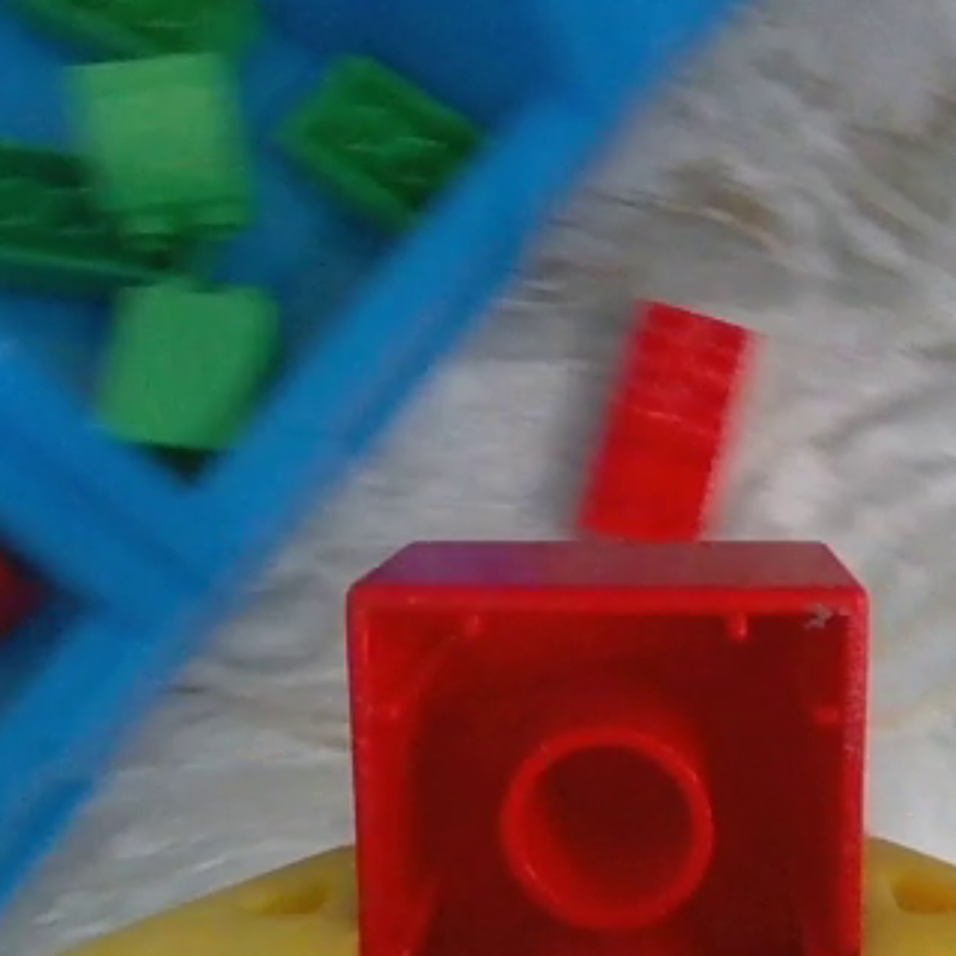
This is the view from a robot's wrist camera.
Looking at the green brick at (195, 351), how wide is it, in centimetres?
Best guess: 3.6cm.
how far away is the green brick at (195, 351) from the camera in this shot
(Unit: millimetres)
Depth: 271mm.
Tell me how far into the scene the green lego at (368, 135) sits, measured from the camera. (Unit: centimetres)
Close to 30.8cm.
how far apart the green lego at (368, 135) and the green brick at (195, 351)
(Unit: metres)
Roughly 0.079m.
